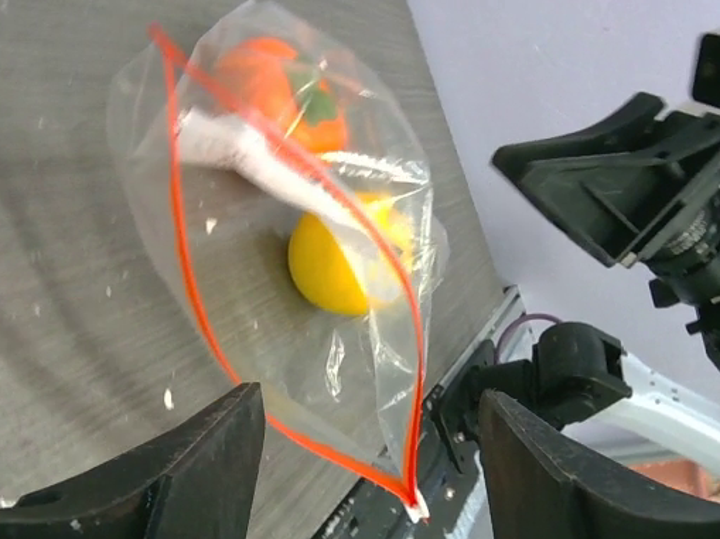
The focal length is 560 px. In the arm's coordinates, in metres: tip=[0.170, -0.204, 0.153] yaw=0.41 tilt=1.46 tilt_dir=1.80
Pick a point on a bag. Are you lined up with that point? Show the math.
Bag: at (258, 317)
Going straight down, the gripper lands at: (68, 465)
Error right in the picture ≈ 0.089 m
Error up in the picture ≈ 0.109 m
Picture right, in the arm's axes = (cos(yaw), sin(yaw)) = (cos(0.41), sin(0.41)) = (0.917, 0.399)
Picture up, in the arm's axes = (-sin(yaw), cos(yaw)) = (-0.399, 0.917)
Move = error right · picture right + error up · picture up = 0.089 · (0.917, 0.399) + 0.109 · (-0.399, 0.917) = (0.038, 0.135) m
Target = tip + move = (0.170, -0.204) + (0.038, 0.135) = (0.208, -0.069) m
Distance to move = √(0.038² + 0.135²) = 0.140 m
Lined up (within 0.02 m)? 0.140 ≥ 0.02, so no
